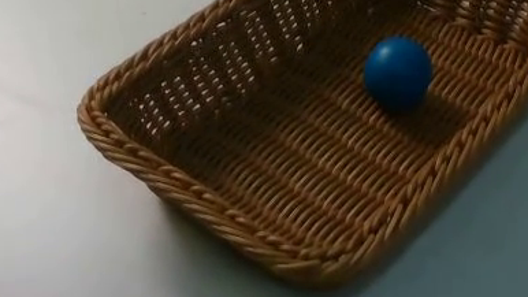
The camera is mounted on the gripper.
What's smaller in real life, the blue ball or the basket located at x=241, y=115?
Answer:
The blue ball
in the image, relative to the blue ball, is the basket located at x=241, y=115 left or right?
Answer:
Left
To put the basket located at x=241, y=115 at the blue ball, which way in the frame must it move? Answer with up or down.
Answer:
Up
